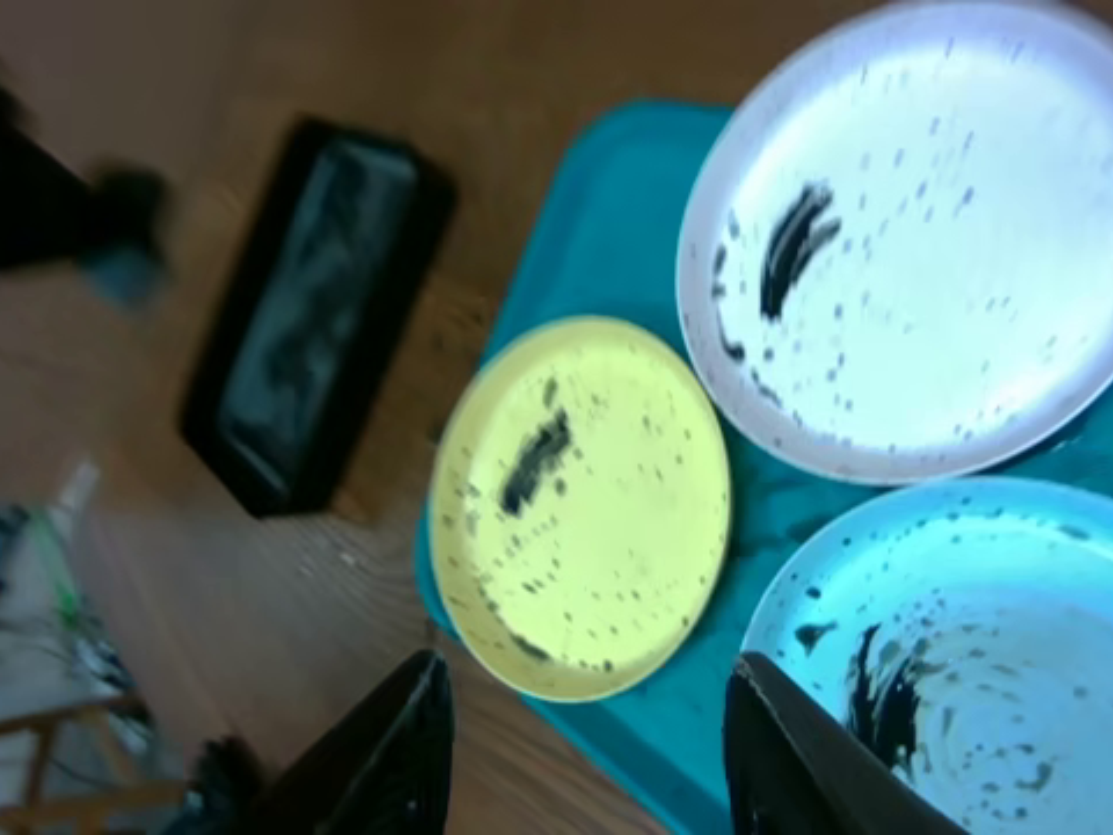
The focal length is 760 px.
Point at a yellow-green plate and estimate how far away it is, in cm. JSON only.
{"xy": [583, 472], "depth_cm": 39.1}
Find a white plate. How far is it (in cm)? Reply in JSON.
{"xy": [944, 172], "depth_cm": 29.7}
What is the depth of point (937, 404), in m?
0.290
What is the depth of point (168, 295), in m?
0.764
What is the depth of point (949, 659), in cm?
27.2
